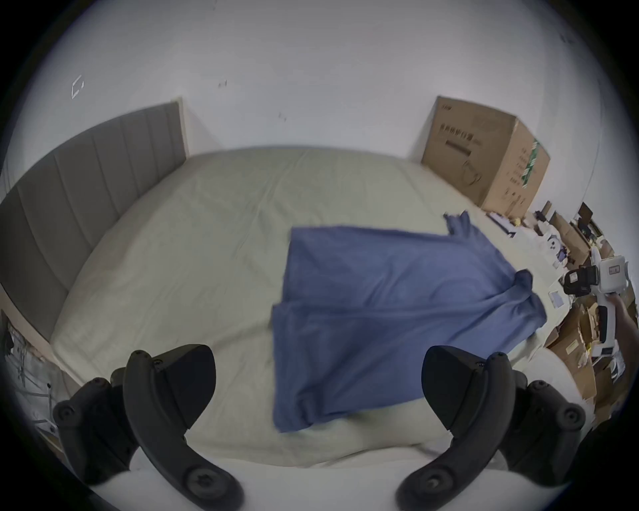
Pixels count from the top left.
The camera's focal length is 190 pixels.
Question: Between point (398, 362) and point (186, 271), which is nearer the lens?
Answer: Point (398, 362).

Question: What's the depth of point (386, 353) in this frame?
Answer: Approx. 22.1 cm.

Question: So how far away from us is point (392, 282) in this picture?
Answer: Approx. 30.7 cm.

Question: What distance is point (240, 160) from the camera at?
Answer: Approx. 72.3 cm.

